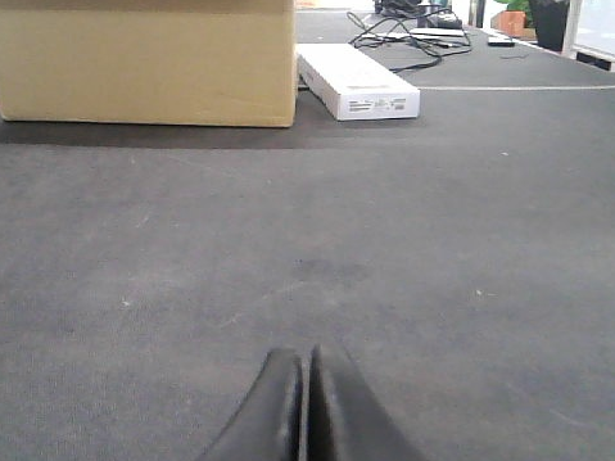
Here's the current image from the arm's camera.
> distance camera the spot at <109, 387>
I'd say 40.4 centimeters.
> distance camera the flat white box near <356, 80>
I'd say 114.1 centimeters.
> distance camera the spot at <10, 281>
I'd say 53.3 centimeters.
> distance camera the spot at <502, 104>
I'd say 119.2 centimeters.
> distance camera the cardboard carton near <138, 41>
I'd say 95.2 centimeters.
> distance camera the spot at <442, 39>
I'd say 208.6 centimeters.
